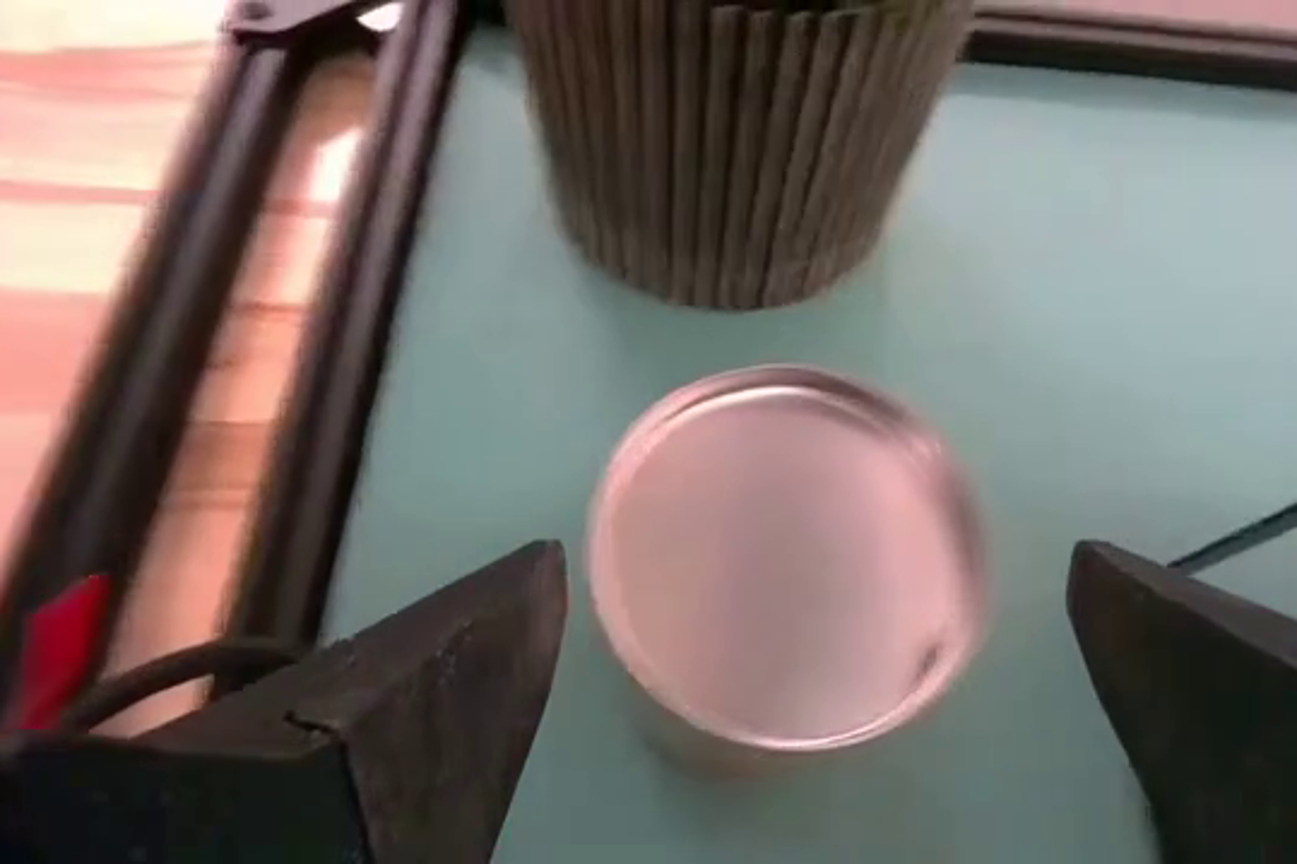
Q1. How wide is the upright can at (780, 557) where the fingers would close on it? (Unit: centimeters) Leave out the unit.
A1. 6.9

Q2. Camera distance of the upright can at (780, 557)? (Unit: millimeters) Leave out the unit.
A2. 135

